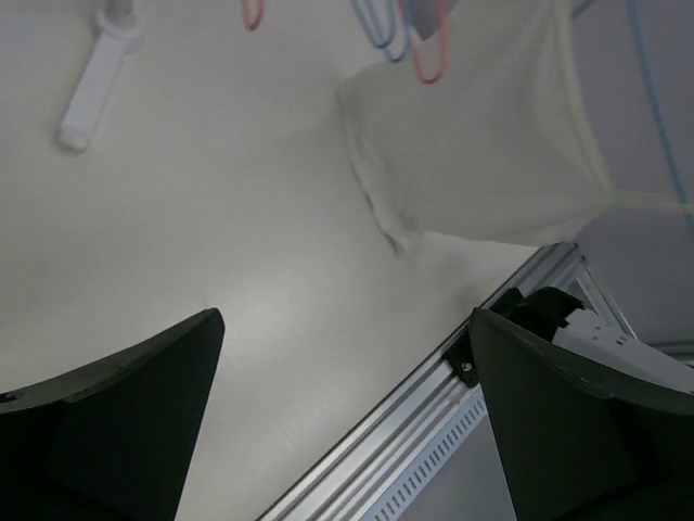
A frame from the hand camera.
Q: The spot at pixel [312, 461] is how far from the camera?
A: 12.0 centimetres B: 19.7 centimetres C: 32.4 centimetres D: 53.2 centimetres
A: D
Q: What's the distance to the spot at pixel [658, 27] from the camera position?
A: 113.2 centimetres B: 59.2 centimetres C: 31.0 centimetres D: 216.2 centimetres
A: B
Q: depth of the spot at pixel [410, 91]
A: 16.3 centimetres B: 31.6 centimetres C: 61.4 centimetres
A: C
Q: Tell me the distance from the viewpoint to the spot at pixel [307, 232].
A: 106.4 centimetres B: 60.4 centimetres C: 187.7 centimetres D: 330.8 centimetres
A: B
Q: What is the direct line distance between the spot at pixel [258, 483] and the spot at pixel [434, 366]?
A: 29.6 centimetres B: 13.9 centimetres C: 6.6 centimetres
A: A
